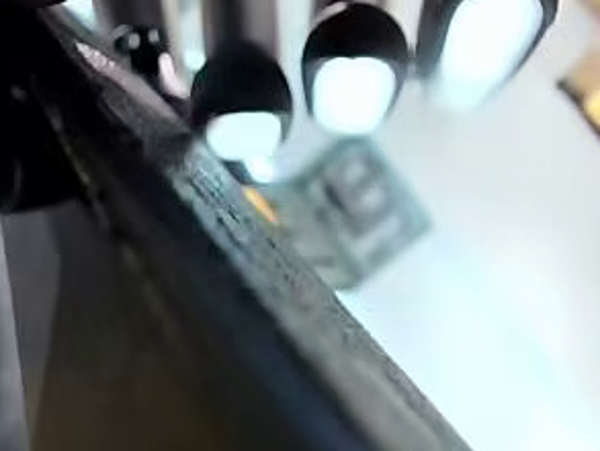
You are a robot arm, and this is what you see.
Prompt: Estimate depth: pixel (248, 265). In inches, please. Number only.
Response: 2.7

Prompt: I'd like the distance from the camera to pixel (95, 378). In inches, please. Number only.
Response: 2.8

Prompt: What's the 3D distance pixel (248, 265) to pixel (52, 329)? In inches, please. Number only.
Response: 1.1

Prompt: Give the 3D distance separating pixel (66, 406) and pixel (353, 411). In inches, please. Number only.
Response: 1.4

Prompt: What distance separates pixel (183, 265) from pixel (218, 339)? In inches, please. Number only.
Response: 0.4

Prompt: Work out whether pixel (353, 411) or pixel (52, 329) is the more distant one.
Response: pixel (52, 329)

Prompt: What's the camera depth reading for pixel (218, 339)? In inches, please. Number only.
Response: 2.5

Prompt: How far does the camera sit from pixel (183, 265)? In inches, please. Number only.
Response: 2.7

